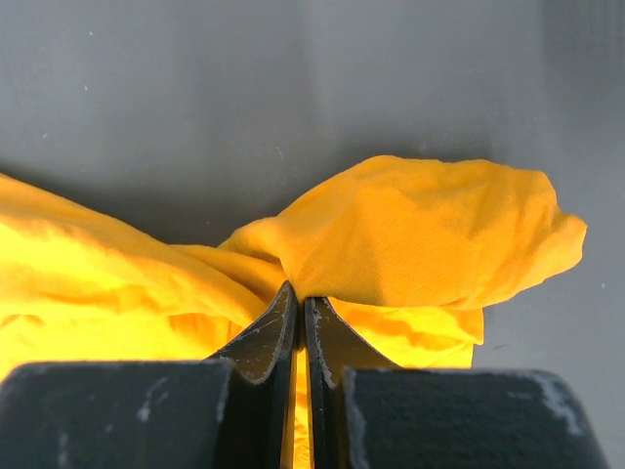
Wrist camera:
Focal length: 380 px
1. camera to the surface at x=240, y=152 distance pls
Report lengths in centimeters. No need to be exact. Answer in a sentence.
That's 20 cm.
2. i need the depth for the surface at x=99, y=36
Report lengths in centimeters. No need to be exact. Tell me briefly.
Estimated at 20 cm.
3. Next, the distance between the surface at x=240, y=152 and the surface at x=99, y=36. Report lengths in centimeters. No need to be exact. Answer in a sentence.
That's roughly 9 cm.
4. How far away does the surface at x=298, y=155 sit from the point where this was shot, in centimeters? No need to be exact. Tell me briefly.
Looks like 20 cm.
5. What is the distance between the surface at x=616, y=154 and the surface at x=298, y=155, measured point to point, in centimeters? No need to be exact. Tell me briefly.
approx 16 cm
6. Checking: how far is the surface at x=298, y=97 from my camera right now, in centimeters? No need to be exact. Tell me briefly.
Approximately 19 cm.
